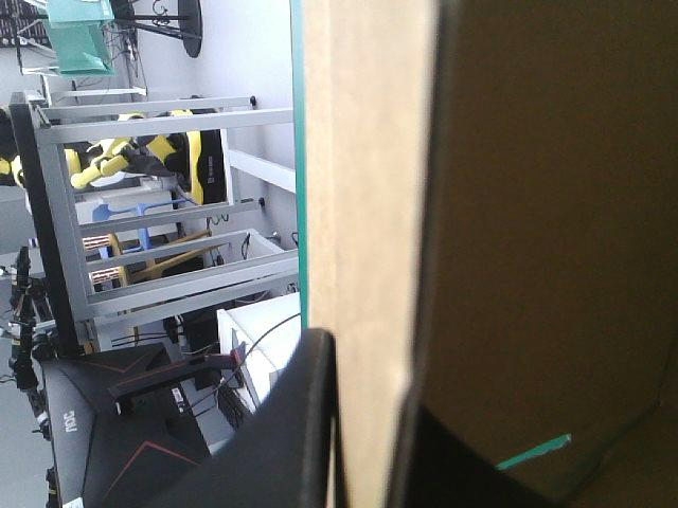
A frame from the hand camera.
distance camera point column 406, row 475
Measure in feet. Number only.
0.2

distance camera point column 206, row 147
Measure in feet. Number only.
10.6

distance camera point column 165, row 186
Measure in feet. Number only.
11.8

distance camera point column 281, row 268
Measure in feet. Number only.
6.3

